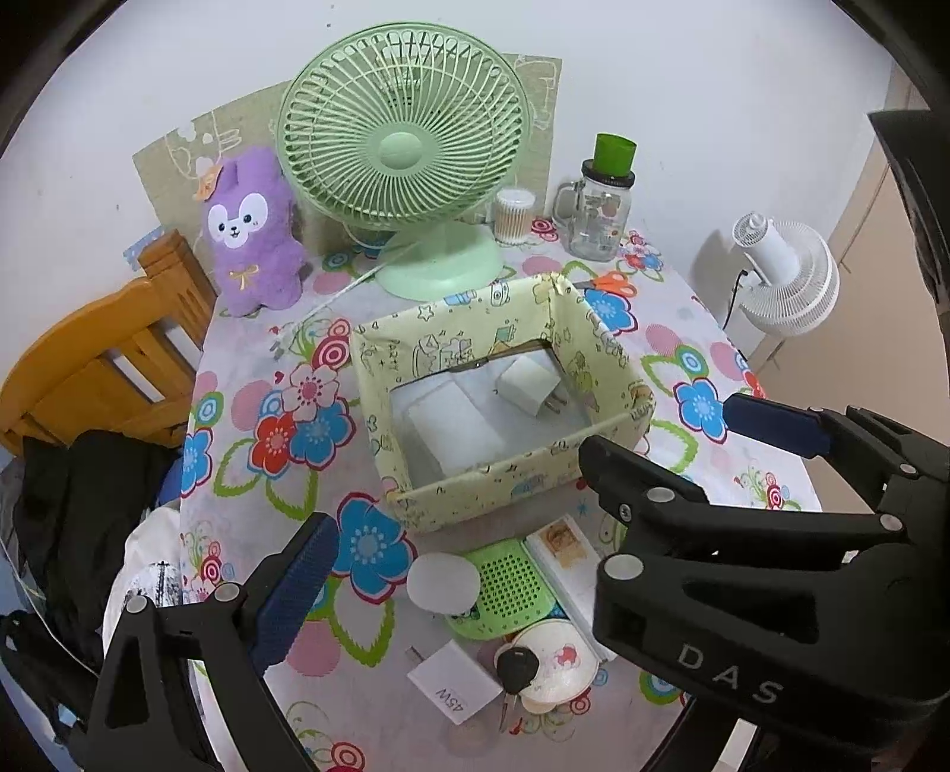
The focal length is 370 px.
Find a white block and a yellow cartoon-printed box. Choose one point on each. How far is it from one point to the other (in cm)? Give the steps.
White block: pixel (526, 384), depth ≈ 32.6 cm
Yellow cartoon-printed box: pixel (397, 350), depth ≈ 30.6 cm
Gap across the image ≈ 11.6 cm
Depth gap = 32.6 - 30.6 = 2.0 cm
Distance = sqrt(gap across the image^2 + depth gap^2) = sqrt(11.6^2 + 2.0^2) = 11.8 cm
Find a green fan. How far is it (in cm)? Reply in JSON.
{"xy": [407, 122], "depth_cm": 20.3}
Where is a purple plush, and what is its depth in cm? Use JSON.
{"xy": [259, 261], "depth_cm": 36.3}
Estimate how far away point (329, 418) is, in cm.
34.5
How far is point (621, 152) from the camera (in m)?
0.33
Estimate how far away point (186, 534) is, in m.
0.27
